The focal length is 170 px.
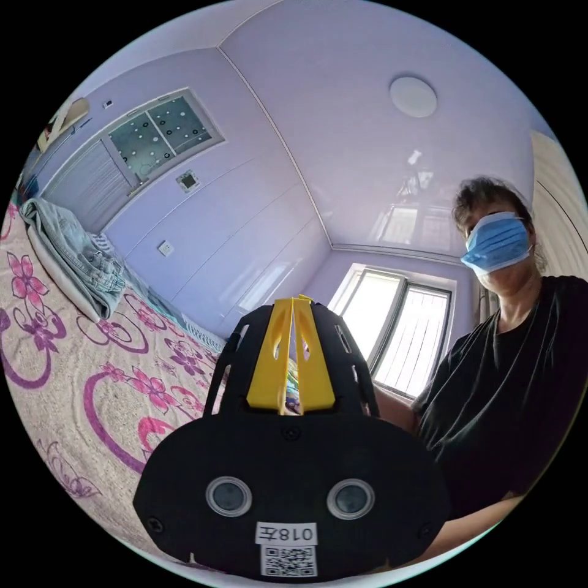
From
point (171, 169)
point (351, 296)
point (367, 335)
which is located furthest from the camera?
point (351, 296)

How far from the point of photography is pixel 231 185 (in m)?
1.731

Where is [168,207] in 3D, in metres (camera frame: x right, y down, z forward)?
(-1.294, -0.926, 1.310)

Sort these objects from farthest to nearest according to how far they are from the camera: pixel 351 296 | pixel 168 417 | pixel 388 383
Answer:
pixel 351 296 → pixel 388 383 → pixel 168 417

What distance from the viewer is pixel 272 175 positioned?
2.086 m

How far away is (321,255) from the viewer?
3.261 metres

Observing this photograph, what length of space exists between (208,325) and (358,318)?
206.6 cm

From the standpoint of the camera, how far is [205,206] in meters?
1.597

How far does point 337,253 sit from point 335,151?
191.3cm

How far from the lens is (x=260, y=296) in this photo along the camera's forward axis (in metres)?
2.444

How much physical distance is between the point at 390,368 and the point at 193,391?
2275 mm

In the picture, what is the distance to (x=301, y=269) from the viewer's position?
9.640ft

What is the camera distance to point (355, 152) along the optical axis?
1725 mm

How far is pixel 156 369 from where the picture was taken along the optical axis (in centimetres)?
41.2

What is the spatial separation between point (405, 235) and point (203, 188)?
292.1 centimetres

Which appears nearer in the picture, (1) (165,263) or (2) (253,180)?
(1) (165,263)

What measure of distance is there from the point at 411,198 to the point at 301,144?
1.773m

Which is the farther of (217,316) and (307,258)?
(307,258)

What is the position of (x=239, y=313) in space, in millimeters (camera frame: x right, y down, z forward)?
(-752, 193, 2238)

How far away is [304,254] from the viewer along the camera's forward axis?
2.909 meters

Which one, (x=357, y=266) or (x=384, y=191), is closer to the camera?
(x=384, y=191)

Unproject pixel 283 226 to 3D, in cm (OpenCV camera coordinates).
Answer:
(-17.8, -108.0, 245.6)

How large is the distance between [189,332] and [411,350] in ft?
8.660
